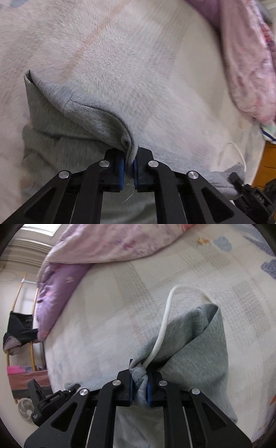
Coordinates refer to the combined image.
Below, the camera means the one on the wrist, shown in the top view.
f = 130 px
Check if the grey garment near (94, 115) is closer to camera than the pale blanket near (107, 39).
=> yep
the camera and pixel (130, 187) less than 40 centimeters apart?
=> yep
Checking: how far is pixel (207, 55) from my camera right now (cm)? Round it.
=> 29 centimeters
